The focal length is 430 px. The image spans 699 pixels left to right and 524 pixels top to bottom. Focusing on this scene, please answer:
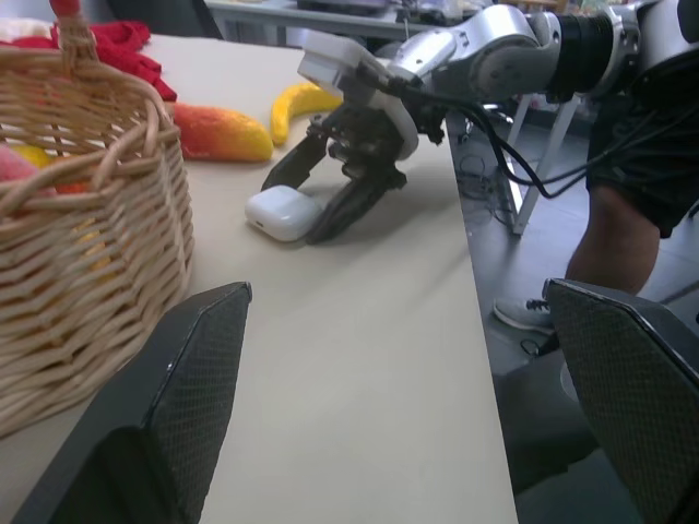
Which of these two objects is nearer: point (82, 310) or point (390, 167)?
point (82, 310)

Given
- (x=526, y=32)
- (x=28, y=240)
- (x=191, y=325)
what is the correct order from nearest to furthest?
(x=191, y=325) < (x=28, y=240) < (x=526, y=32)

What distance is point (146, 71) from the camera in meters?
0.51

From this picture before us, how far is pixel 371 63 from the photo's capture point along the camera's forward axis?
0.27m

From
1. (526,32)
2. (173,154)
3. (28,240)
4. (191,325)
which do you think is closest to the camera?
(191,325)

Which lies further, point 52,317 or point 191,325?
point 52,317

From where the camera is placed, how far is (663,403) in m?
0.07

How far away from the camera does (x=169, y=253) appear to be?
0.727ft

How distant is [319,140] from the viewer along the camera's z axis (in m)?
0.36

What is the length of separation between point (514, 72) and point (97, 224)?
0.993ft

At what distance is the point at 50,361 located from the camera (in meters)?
0.18

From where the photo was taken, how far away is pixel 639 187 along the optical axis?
77.3cm

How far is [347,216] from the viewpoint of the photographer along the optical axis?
1.041ft

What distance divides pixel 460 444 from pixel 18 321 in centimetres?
19.5

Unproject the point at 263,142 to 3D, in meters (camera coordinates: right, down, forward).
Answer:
(-0.080, -0.112, 0.399)

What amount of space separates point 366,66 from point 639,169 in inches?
28.12

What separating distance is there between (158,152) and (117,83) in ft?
0.36

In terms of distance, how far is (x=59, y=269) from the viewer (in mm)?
160

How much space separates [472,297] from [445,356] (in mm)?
61

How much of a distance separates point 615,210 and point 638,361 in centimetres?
87.9

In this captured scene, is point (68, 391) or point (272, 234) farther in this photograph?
point (272, 234)

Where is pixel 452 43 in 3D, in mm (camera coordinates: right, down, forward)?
(78, -167, 325)

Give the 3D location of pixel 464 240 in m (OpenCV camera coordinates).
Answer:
(0.093, -0.018, 0.351)
